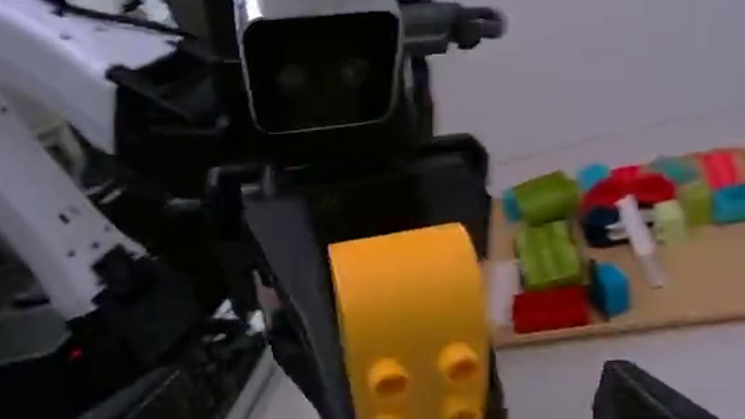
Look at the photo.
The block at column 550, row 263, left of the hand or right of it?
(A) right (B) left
(A)
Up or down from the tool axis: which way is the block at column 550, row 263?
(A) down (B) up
(A)
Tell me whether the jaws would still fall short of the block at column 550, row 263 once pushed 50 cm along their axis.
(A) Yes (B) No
(B)
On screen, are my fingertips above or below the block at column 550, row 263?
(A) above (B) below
(B)
